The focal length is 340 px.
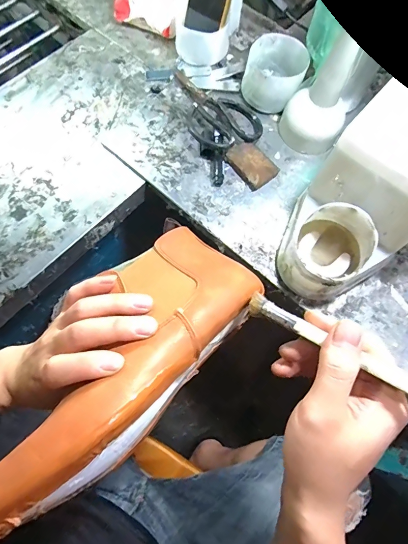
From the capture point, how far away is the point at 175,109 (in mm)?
536

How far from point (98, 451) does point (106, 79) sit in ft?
1.845

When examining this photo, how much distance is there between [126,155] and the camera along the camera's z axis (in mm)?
499

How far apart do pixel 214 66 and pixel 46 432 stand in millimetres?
578

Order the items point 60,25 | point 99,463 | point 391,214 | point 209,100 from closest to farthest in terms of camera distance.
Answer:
point 99,463
point 391,214
point 209,100
point 60,25

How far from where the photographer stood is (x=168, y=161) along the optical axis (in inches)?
19.83

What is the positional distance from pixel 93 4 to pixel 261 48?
34.5 cm

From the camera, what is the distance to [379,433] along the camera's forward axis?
221 millimetres

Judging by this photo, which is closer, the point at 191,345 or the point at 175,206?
the point at 191,345

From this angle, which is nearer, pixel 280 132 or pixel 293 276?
pixel 293 276

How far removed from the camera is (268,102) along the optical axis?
0.517 meters

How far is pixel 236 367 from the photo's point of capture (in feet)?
3.320

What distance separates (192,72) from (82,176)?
26.0 cm

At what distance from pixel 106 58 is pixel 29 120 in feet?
0.584

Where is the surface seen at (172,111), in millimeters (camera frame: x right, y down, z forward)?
(-49, -251, 534)

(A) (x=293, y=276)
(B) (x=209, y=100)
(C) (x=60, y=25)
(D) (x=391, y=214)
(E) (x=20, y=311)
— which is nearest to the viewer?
(D) (x=391, y=214)

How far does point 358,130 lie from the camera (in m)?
0.359

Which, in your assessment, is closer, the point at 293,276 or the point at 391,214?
the point at 391,214

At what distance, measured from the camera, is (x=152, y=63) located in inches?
22.70

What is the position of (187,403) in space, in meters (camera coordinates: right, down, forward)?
(-0.048, 0.391, 1.013)

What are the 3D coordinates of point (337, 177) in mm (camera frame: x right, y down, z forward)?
(151, -107, 387)

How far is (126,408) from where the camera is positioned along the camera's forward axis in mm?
222

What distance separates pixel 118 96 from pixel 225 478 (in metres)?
0.631
